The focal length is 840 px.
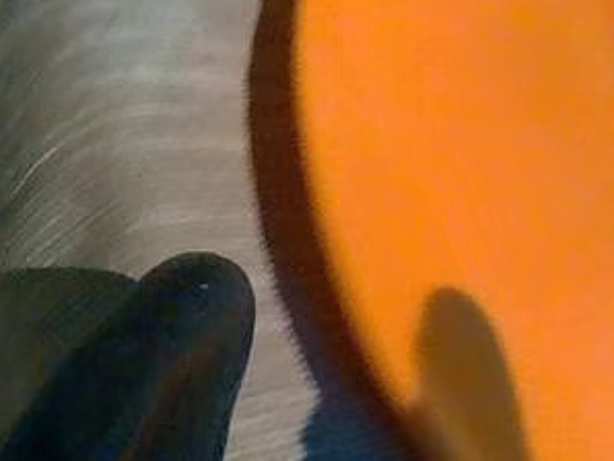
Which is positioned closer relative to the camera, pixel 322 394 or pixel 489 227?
pixel 322 394

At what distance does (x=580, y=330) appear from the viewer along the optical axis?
156 mm

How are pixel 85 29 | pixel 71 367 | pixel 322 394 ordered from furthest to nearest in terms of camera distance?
pixel 85 29 > pixel 322 394 > pixel 71 367

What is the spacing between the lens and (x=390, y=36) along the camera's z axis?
0.551ft

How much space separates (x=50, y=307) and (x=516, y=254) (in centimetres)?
8.2

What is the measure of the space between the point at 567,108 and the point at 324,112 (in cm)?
7.9

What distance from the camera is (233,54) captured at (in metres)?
0.16

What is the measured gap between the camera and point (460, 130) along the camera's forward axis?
0.17 m

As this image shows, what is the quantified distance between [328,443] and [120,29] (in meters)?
0.08

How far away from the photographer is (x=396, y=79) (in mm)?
163

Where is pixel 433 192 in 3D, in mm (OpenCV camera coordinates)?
(23, -7, 153)

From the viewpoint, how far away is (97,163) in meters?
0.14

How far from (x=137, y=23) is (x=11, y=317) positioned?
0.184 ft

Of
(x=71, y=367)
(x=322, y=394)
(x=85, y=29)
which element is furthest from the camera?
(x=85, y=29)

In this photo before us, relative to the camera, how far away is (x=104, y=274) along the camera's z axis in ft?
0.45

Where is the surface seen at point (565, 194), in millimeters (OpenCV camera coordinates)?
(56, -8, 178)

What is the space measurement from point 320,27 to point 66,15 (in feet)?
0.15

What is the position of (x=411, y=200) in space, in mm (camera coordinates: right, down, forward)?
(19, -5, 148)

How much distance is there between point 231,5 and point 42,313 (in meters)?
0.07

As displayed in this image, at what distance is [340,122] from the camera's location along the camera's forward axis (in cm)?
14.6

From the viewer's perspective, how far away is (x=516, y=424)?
0.13 meters

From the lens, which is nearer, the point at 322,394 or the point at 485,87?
the point at 322,394
